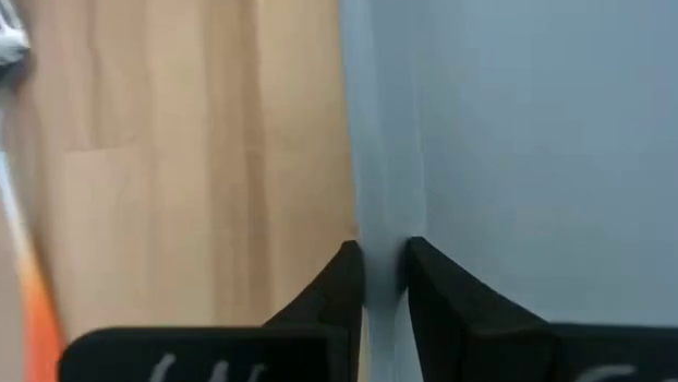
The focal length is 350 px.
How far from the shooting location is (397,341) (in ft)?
0.378

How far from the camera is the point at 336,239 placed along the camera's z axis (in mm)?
125

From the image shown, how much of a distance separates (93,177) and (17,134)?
0.047 meters

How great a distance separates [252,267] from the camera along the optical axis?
0.457 feet

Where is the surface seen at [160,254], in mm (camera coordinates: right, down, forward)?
(-76, 27, 150)

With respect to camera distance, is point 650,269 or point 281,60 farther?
point 281,60

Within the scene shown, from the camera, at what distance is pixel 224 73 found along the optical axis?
0.463ft

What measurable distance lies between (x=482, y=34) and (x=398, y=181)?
0.054m

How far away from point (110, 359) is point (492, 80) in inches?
4.65

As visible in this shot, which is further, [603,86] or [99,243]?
[99,243]

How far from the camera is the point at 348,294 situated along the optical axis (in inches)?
2.78

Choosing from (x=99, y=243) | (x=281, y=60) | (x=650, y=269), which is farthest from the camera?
(x=99, y=243)

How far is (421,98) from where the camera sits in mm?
118

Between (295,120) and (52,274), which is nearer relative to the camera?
(295,120)

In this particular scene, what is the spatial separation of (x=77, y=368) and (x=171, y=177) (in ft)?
0.398

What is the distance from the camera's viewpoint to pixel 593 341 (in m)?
0.035

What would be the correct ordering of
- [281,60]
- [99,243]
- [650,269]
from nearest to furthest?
[650,269]
[281,60]
[99,243]

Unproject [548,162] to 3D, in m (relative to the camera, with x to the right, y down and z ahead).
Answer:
(0.066, -0.009, 0.110)

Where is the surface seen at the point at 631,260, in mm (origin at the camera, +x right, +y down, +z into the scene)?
(90, 21, 106)

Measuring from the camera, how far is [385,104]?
0.395 ft

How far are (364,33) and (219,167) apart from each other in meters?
0.075

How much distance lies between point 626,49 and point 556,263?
6.8cm

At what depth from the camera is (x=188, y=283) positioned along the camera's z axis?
14.7 centimetres
